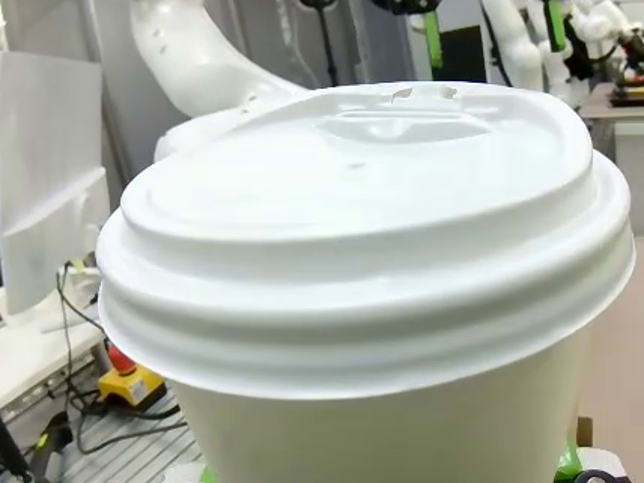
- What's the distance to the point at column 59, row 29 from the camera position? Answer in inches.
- about 111.2 inches
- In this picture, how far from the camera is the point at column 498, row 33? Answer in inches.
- about 73.6 inches
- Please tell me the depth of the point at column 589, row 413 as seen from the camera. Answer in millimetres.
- about 373 millimetres
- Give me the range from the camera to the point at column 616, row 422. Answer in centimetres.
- about 35.3 centimetres
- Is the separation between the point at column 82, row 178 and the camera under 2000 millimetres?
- yes
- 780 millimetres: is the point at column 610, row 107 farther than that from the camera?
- yes
